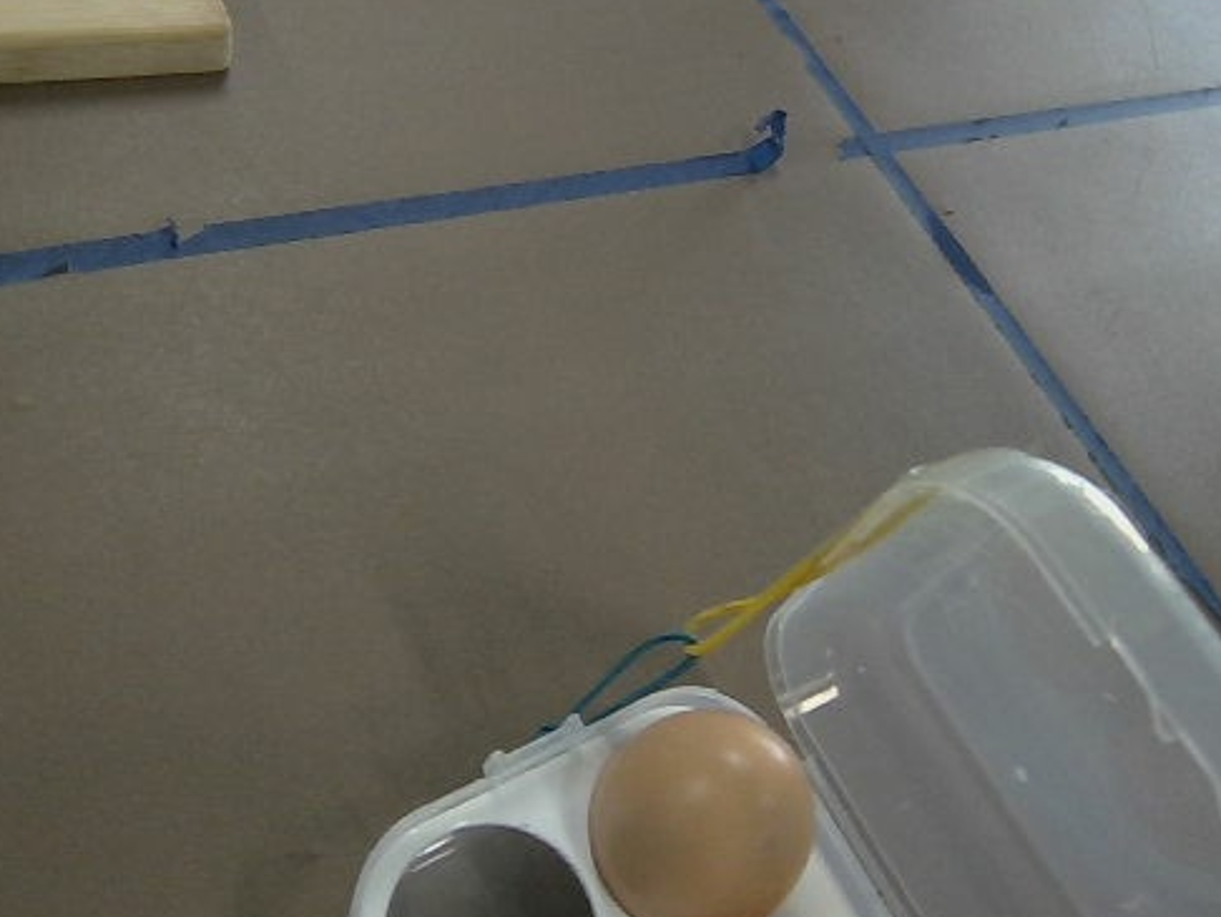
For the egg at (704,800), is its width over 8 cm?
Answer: No.
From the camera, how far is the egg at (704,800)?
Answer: 22.5 cm.
